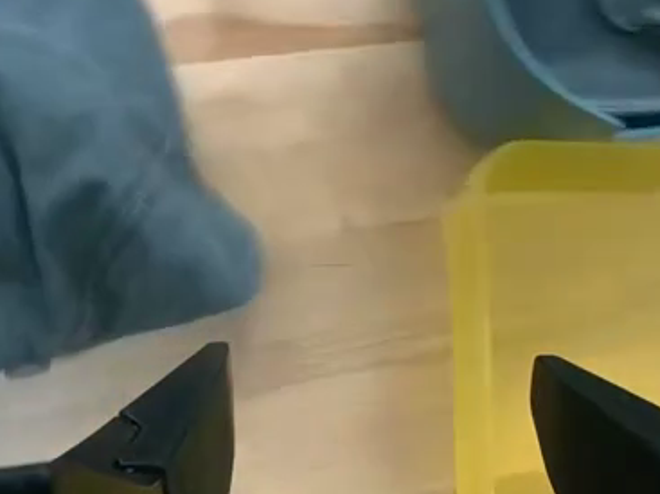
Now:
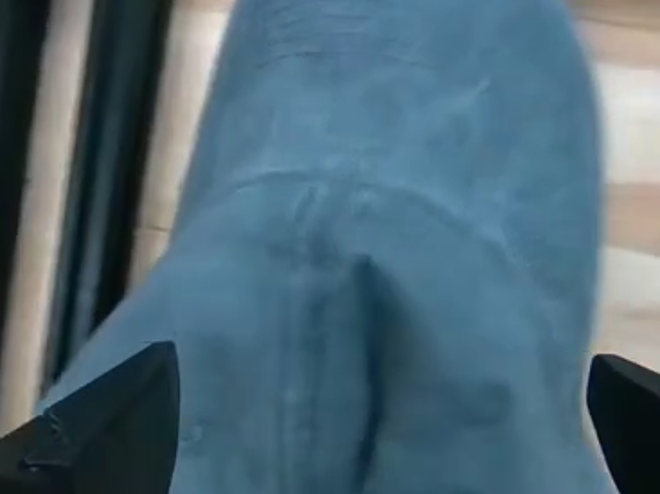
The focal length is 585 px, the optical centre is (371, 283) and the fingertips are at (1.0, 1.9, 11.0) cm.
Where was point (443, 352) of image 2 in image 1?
[33, 97]
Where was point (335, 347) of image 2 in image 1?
out of view
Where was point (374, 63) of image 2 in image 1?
out of view
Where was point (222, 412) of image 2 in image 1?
out of view
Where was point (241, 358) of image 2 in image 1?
out of view
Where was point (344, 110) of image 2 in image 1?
out of view
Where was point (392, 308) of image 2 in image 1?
out of view
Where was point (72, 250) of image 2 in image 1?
out of view
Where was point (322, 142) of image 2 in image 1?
out of view
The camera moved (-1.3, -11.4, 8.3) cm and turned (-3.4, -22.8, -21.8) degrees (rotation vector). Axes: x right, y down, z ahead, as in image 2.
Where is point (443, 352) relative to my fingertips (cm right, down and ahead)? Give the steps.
In image 1: (33, 97)
Lens distortion: small
Without the rotation = (33, 97) rotated by (3.4, 22.8, 21.8) degrees = (375, 19)
Disparity in y = 19 - 352 = -333 px
Pixels from centre = 19 - 283 = -264 px
Depth = (focal length * move down - pixels from centre * move ahead) / disparity = (585 * (-11.4) - (-264) * 8.3) / (-333) = (-6669 - (-2191.2)) / (-333) = -4477.8 / (-333) = 13.4 cm
Right of the camera = (x - centre x) * depth / focal length = (443 - 371) * 13.4 / 585 = 1.6 cm
Down from the camera = (y - centre y) * depth / focal length = (352 - 283) * 13.4 / 585 = 1.6 cm
From the fingertips = (right, down, depth) - fingertips = (1.6, 1.6, 13.4) - (1.0, 1.9, 11.0) = (0.6, -0.3, 2.4) cm
If I closed now, would that point be between the fingertips? no
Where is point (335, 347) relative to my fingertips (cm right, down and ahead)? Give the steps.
In image 1: out of view, so can't triangulate
Depth: about 14.3 cm
Right of the camera = (x - centre x) * depth / focal length = (335 - 371) * 14.3 / 585 = -0.9 cm
Down from the camera = (y - centre y) * depth / focal length = (347 - 283) * 14.3 / 585 = 1.6 cm
From the fingertips = (right, down, depth) - fingertips = (-0.9, 1.6, 14.3) - (1.0, 1.9, 11.0) = (-1.9, -0.3, 3.3) cm
If I closed now, would that point be between the fingertips? no
